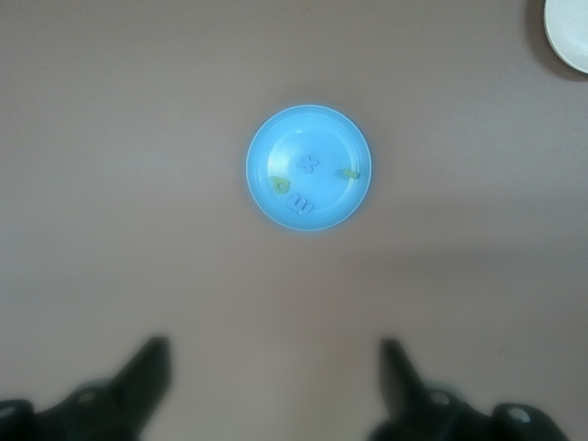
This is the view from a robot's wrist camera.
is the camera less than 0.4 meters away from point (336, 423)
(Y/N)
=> N
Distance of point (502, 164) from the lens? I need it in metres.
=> 0.575 meters
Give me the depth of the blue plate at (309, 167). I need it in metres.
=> 0.584 meters
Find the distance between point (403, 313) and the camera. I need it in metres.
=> 0.614 meters
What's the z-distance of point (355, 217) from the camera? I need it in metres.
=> 0.597 meters
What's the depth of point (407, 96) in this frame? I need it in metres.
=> 0.569 meters
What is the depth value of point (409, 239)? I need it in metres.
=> 0.598 meters
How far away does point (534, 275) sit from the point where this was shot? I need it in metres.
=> 0.595 meters
